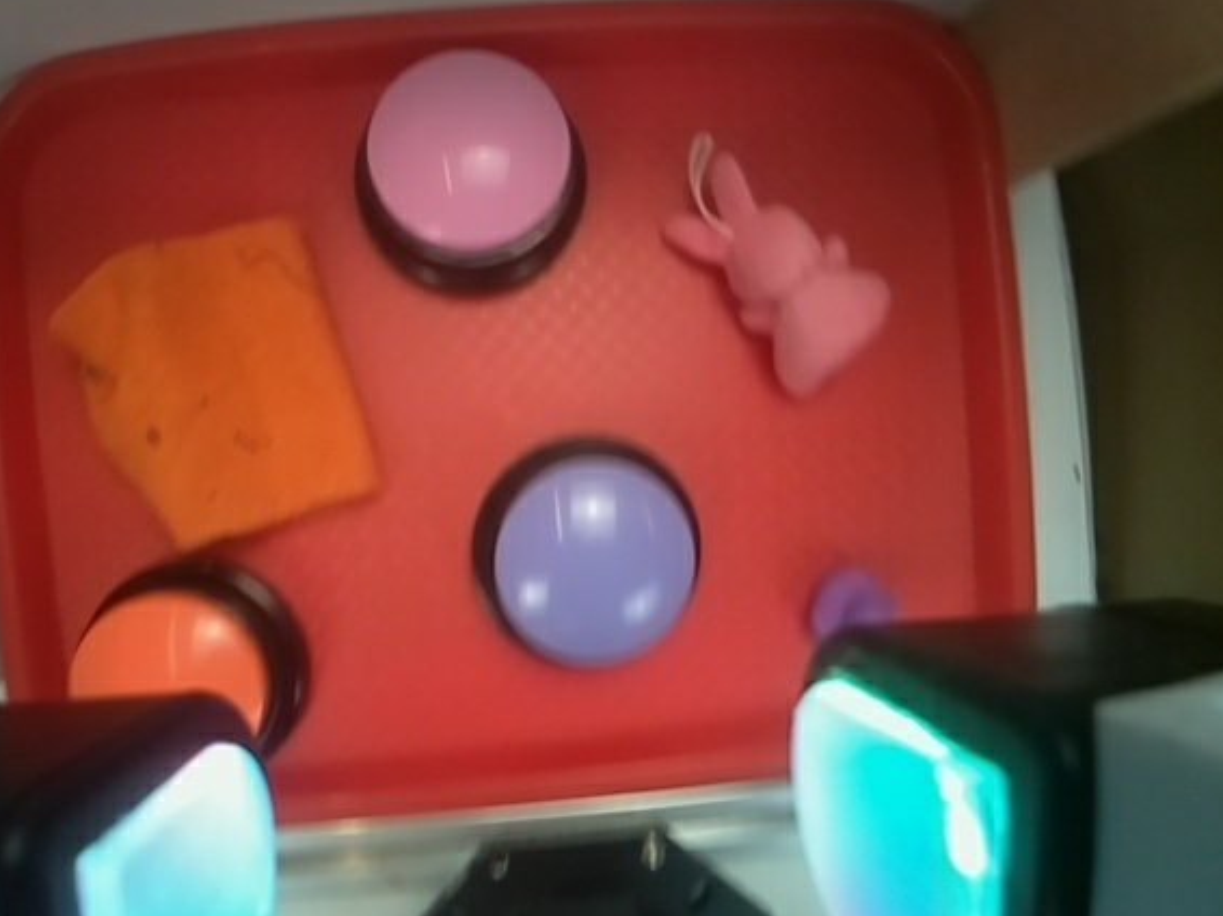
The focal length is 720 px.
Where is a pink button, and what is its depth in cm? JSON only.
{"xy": [467, 154], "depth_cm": 24.0}
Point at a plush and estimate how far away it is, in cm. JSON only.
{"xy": [794, 284], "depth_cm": 25.2}
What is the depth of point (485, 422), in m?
0.274
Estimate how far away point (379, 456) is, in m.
0.271
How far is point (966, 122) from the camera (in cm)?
27.4
